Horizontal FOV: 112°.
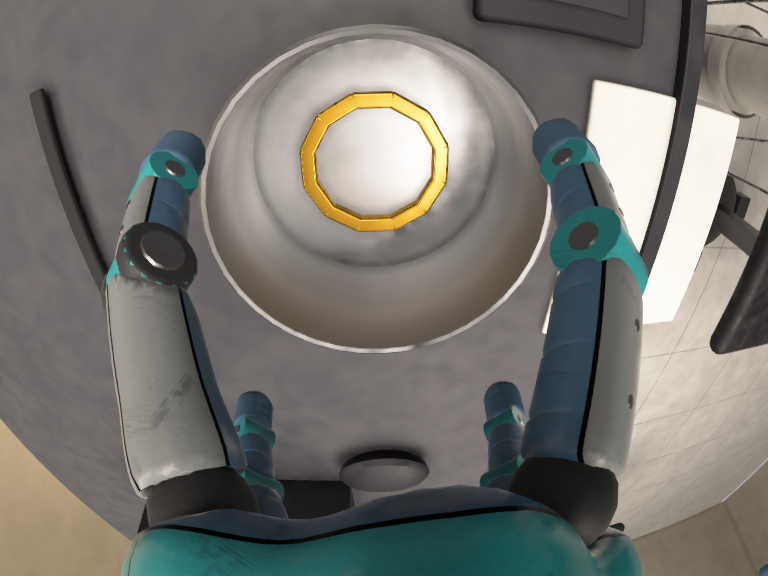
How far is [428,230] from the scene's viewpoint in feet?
0.970

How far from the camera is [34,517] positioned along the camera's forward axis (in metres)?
1.266

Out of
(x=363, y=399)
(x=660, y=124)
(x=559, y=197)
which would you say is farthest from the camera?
(x=363, y=399)

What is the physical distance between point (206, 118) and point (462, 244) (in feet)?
0.684

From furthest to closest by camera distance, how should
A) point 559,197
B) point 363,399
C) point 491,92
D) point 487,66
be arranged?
point 363,399 > point 491,92 > point 487,66 > point 559,197

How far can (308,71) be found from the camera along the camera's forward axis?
0.735 feet

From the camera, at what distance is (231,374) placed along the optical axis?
387mm

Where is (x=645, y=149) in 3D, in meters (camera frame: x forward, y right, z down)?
(0.256, 0.213, -0.113)

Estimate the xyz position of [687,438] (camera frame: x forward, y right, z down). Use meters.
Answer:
(2.156, 2.259, 1.120)

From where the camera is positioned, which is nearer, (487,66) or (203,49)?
(487,66)

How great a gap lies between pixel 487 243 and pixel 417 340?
81 millimetres

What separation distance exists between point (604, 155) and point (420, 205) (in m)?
0.153

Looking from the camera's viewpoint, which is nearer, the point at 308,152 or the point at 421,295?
the point at 308,152

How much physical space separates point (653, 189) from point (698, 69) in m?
0.115

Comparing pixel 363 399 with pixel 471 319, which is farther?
pixel 363 399

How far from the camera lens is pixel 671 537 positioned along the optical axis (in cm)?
369.5

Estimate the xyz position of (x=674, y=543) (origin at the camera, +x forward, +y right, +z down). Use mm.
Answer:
(3606, 4090, 3597)

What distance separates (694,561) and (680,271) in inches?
247.94

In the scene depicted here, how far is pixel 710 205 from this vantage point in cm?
28.5

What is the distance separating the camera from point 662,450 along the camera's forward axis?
219.2 centimetres

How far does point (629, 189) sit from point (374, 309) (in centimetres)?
23.3

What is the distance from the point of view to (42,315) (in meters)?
0.334

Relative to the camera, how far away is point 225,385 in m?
0.398
